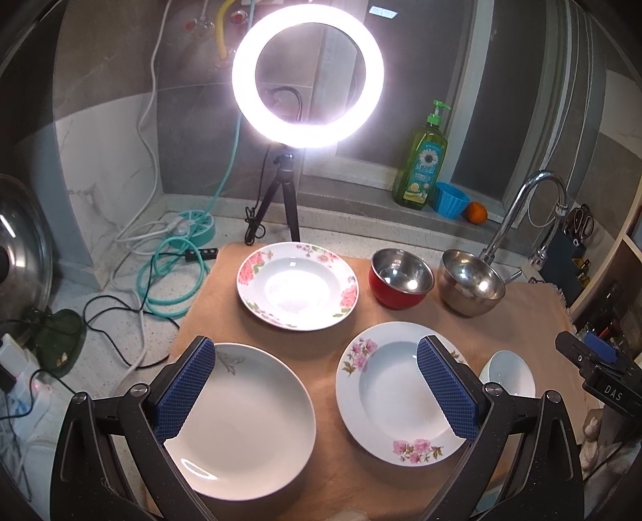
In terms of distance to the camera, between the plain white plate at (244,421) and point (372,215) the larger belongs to point (372,215).
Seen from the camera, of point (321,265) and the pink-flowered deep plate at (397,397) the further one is point (321,265).
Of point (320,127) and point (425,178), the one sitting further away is point (425,178).
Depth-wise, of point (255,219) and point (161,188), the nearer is point (255,219).
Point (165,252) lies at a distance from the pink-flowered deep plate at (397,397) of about 46.8 cm.
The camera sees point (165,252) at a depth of 41.9 cm.
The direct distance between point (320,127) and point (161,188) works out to 43.5 cm.
